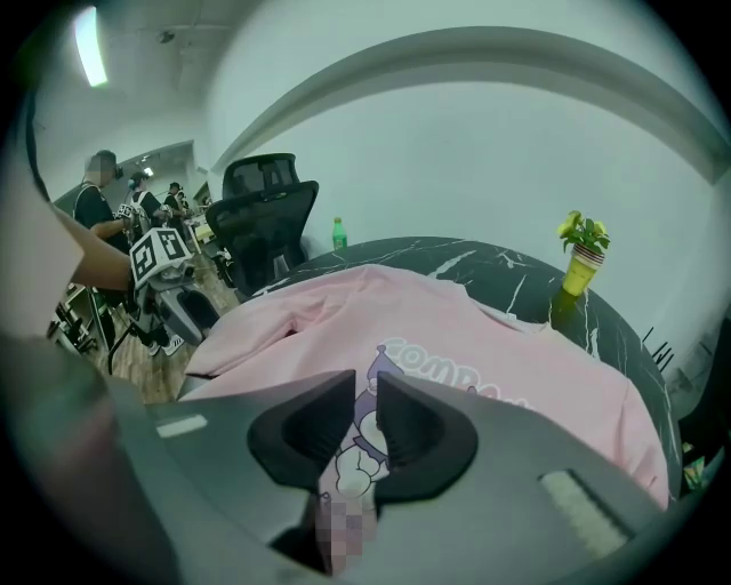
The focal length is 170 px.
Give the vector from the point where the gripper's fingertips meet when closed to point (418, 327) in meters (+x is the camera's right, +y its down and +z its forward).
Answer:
(0.064, -0.006, 0.090)

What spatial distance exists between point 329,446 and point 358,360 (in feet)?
0.29

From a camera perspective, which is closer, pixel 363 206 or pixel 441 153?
pixel 441 153

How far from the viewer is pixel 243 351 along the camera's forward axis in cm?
16.2

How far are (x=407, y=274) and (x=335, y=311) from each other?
13.9cm

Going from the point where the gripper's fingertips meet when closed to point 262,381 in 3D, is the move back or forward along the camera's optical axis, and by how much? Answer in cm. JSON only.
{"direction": "forward", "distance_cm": 2.7}

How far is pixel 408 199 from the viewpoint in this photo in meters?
0.76

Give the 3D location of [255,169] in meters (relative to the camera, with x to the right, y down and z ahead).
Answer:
(-0.426, -0.438, 0.491)

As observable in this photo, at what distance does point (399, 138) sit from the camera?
2.074 feet

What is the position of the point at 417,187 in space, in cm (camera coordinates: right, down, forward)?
(21.4, -45.8, 70.7)

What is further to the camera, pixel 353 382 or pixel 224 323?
pixel 224 323

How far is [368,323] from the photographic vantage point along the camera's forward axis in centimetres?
19.3

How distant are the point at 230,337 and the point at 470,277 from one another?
0.40 meters

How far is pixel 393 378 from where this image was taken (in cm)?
9.5

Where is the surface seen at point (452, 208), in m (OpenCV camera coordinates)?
(0.356, -0.344, 0.664)

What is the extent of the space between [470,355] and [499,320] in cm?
7.6

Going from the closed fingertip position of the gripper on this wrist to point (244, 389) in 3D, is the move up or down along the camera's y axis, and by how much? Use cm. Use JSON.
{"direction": "down", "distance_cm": 4.2}

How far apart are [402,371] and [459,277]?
8.97 inches

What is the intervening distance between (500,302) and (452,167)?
0.63 m

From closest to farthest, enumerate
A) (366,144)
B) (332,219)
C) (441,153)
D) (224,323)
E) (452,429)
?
1. (452,429)
2. (224,323)
3. (441,153)
4. (366,144)
5. (332,219)

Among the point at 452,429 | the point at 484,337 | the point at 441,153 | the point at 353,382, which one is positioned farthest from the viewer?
the point at 441,153

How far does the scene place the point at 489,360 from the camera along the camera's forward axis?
150 millimetres

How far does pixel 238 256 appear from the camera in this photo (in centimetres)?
71.1

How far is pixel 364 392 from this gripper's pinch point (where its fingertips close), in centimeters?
4.7

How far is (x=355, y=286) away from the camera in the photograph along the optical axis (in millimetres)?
251

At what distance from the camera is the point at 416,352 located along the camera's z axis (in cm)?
16.9
